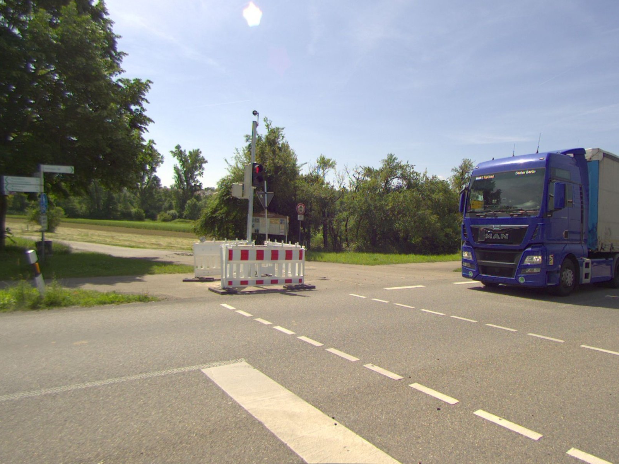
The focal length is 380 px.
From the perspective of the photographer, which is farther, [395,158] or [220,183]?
[395,158]

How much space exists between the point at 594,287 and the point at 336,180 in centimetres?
1515

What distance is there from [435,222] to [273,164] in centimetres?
1199

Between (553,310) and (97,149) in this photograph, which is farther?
(97,149)

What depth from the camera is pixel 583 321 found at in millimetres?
6604

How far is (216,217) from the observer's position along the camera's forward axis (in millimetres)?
23805

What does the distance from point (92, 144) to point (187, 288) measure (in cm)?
814

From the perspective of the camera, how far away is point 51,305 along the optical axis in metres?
7.26

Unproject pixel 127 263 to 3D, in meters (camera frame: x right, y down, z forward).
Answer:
(-6.58, 1.10, 14.28)

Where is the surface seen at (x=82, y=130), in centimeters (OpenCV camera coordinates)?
(-787, -340, 1386)

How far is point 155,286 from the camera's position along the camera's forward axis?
31.7 feet

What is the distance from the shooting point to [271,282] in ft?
32.5

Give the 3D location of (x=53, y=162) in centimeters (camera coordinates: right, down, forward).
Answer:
(-912, -238, 1433)

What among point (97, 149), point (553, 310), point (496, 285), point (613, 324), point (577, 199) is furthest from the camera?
point (97, 149)

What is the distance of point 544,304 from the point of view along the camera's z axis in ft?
26.8

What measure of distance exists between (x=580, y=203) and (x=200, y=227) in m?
20.1

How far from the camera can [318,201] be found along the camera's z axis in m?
22.6

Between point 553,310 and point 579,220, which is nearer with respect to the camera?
point 553,310

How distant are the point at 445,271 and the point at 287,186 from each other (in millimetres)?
10221

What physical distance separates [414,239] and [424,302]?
67.9 feet

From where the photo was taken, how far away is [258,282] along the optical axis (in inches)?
384

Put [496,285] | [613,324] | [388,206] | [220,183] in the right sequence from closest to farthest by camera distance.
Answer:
1. [613,324]
2. [496,285]
3. [220,183]
4. [388,206]

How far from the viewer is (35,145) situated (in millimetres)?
13974
